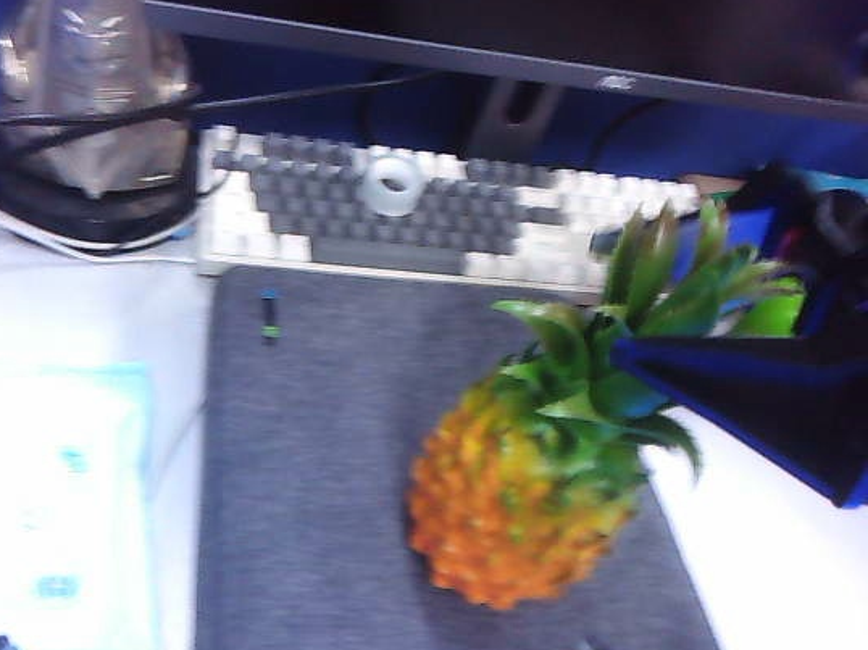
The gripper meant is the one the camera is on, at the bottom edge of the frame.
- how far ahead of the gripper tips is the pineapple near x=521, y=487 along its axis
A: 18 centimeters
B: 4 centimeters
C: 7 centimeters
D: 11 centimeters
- A
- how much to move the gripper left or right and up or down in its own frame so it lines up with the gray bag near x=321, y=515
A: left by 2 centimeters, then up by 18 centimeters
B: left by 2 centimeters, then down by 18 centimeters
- B
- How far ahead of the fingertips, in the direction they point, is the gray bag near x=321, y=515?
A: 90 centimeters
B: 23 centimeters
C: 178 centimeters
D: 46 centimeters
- B
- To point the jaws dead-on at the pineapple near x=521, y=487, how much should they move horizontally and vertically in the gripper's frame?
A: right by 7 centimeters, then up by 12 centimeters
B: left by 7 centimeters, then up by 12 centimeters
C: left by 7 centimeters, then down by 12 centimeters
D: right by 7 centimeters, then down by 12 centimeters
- D
